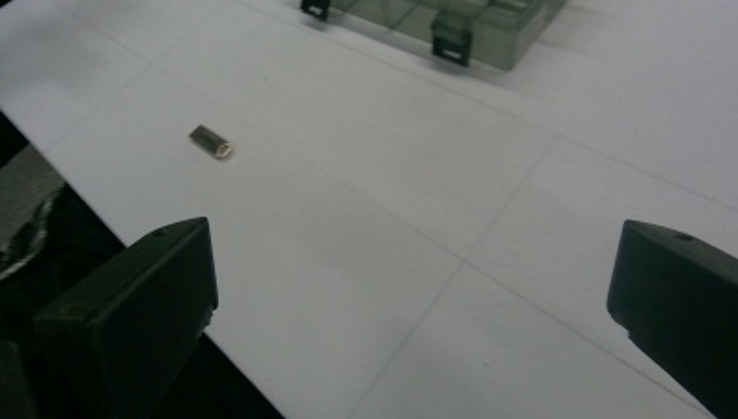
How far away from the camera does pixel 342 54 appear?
0.954 ft

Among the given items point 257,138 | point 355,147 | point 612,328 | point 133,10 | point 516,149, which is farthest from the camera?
point 133,10

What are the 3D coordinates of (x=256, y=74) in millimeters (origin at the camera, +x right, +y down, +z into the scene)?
(-84, -101, 299)

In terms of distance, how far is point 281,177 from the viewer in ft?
0.814

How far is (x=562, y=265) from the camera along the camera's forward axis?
0.620 ft

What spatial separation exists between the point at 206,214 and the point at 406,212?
0.123 metres

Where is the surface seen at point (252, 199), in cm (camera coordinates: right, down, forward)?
(-7.1, -0.6, 24.5)

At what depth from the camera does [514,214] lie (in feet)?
0.676

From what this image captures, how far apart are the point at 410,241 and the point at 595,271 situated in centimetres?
8.9

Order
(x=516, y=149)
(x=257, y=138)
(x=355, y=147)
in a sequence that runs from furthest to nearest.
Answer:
(x=257, y=138)
(x=355, y=147)
(x=516, y=149)

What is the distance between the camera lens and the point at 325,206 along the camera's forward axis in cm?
23.1

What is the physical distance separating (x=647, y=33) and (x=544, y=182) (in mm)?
129

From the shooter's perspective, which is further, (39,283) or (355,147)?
(39,283)

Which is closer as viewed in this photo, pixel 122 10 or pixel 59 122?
pixel 59 122

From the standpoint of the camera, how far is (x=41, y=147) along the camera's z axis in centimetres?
30.8

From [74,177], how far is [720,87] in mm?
413

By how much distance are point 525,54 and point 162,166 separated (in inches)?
9.96

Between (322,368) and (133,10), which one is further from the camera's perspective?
(133,10)

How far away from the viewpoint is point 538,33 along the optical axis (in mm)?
254

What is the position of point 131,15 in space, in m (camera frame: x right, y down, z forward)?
(-0.222, -0.181, 0.374)

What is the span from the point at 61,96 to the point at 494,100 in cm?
34.7

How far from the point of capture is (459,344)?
0.596 ft

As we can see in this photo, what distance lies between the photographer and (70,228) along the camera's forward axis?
13.09 inches
